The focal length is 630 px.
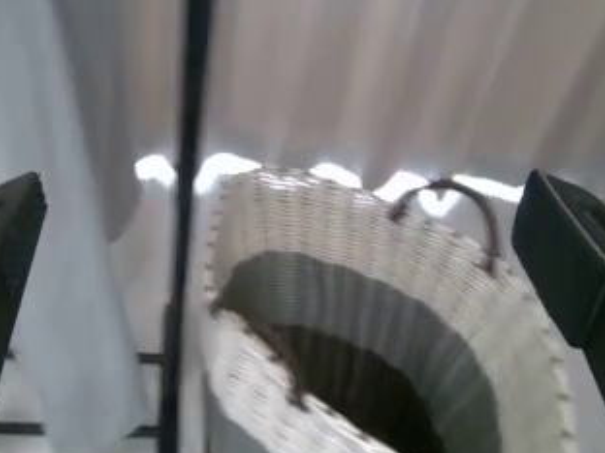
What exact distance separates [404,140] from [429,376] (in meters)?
0.717

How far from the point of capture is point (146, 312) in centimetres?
118.1

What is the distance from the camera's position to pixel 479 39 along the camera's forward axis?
4.614ft

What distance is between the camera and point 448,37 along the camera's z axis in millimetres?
1392

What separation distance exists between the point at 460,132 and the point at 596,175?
13.18 inches

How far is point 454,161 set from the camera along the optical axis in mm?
1650

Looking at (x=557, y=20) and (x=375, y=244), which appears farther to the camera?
(x=557, y=20)

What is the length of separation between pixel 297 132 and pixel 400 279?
0.654 m

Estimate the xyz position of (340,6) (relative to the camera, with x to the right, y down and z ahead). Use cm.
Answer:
(7.6, -45.8, 130.2)

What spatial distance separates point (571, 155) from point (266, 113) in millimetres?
793

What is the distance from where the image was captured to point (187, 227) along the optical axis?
80.3cm

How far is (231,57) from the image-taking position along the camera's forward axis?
1.352 metres

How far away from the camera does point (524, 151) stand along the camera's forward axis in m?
1.661

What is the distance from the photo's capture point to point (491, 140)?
5.297 feet

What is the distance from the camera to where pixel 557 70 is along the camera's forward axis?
4.895 ft

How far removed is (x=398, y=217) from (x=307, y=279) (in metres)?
0.191

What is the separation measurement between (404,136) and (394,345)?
26.66 inches

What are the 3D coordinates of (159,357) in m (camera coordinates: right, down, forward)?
(-0.254, 0.231, 1.103)

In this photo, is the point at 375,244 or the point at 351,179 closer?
the point at 375,244

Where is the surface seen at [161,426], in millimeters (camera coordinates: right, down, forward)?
(-226, 320, 997)
